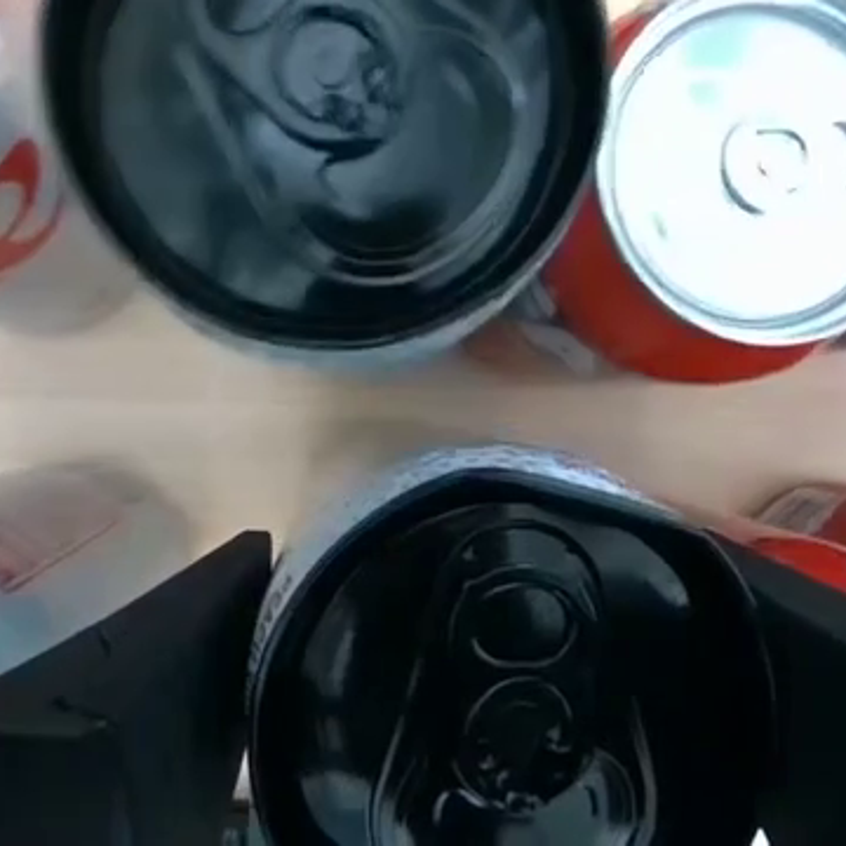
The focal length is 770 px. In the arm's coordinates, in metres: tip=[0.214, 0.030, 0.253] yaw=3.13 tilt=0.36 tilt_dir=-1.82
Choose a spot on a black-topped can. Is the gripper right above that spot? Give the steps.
Black-topped can: pixel (475, 670)
Going straight down, the gripper lands at: (485, 557)
Offset right in the image ≈ -0.007 m
Offset up in the image ≈ -0.006 m
Image right, in the arm's axes = (cos(yaw), sin(yaw)) = (cos(3.13), sin(3.13)) = (-1.000, 0.012)
Image up, in the arm's axes = (-sin(yaw), cos(yaw)) = (-0.012, -1.000)
Move = offset right · image right + offset up · image up = -0.007 · (-1.000, 0.012) + (-0.006) · (-0.012, -1.000) = (0.007, 0.006) m
Goal = tip + move = (0.214, 0.030) + (0.007, 0.006) = (0.221, 0.036) m
Distance to move = √(0.007² + 0.006²) = 0.009 m
Lined up (within 0.02 m)? 0.009 < 0.02, so yes
